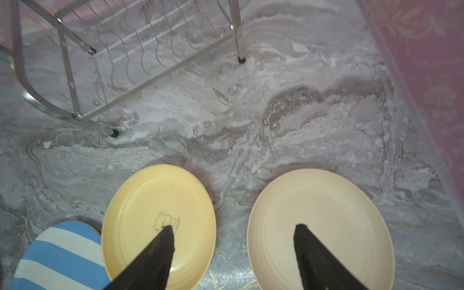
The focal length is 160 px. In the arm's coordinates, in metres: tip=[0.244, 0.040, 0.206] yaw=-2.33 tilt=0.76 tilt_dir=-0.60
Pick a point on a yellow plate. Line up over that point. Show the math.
Yellow plate: at (163, 196)
Going straight down, the gripper lands at: (248, 205)
Error right in the picture ≈ -0.155 m
Error up in the picture ≈ 0.014 m
Picture right, in the arm's axes = (cos(yaw), sin(yaw)) = (cos(-2.33), sin(-2.33)) = (-0.688, -0.725)
Picture up, in the arm's axes = (-sin(yaw), cos(yaw)) = (0.725, -0.688)
Move = error right × picture right + error up × picture up = -0.155 × (-0.688, -0.725) + 0.014 × (0.725, -0.688) = (0.117, 0.103) m
Goal = tip + move = (0.244, 0.040) + (0.117, 0.103) = (0.361, 0.143) m
Distance to move = √(0.117² + 0.103²) = 0.156 m
Already lined up (within 0.02 m)? 0.156 ≥ 0.02, so no
